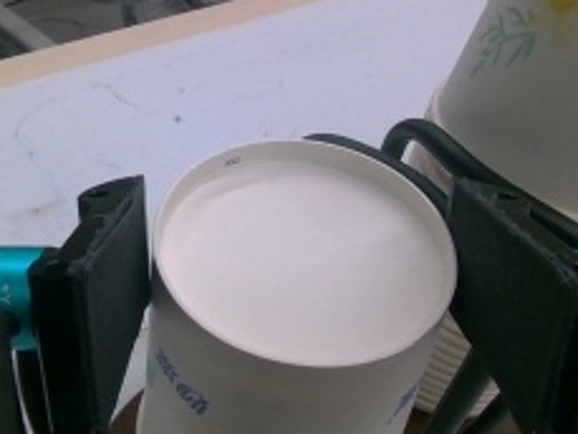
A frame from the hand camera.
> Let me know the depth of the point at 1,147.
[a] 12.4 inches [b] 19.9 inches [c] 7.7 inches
[a] 12.4 inches
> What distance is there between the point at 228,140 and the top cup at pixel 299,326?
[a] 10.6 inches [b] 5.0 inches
[a] 10.6 inches
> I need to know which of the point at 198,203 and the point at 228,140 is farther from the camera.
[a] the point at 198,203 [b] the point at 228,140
[b] the point at 228,140
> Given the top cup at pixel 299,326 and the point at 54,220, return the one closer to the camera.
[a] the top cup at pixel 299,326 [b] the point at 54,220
[a] the top cup at pixel 299,326
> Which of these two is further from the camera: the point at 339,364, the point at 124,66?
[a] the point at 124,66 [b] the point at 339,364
[a] the point at 124,66
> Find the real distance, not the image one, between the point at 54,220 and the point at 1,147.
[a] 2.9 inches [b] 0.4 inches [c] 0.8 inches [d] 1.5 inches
[a] 2.9 inches
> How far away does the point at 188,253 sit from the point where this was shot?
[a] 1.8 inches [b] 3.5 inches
[b] 3.5 inches
